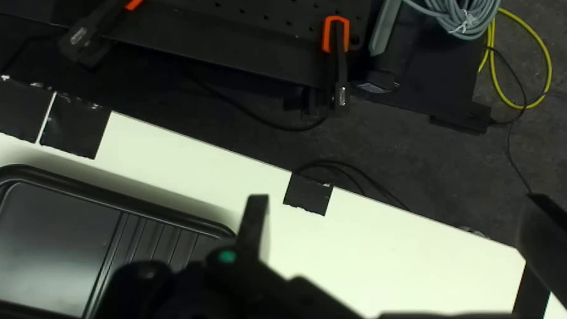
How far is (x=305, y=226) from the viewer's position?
48.5 centimetres

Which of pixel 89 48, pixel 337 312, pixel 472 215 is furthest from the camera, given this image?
pixel 472 215

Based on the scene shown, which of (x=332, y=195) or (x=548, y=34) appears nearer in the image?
(x=332, y=195)

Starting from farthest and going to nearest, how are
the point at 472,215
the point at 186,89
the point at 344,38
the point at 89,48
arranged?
the point at 472,215, the point at 186,89, the point at 344,38, the point at 89,48

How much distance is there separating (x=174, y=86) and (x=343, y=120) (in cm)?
44.8

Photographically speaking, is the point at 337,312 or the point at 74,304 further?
the point at 74,304

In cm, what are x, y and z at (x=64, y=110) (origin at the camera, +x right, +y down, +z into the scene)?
(-19.7, -4.5, 42.4)

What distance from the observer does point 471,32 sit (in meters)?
0.512

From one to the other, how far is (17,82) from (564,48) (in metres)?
1.473

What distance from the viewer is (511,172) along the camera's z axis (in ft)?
4.473

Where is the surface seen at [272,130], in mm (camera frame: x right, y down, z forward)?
(-28, -75, 1204)

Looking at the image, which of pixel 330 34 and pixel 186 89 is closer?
pixel 330 34

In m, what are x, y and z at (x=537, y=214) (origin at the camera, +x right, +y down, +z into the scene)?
(0.080, 0.017, 0.144)

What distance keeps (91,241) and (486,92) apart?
120.6cm

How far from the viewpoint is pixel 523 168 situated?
1.372 meters

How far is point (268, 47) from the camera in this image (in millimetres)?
475

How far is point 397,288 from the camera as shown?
517 millimetres

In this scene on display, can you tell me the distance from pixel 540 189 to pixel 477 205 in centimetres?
22.1

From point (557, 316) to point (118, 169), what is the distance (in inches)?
21.58

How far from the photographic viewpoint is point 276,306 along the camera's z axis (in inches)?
3.58

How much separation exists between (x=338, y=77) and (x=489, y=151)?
3.389 feet

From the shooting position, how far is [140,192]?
1.462 ft

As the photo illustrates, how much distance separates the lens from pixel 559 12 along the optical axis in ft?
4.463
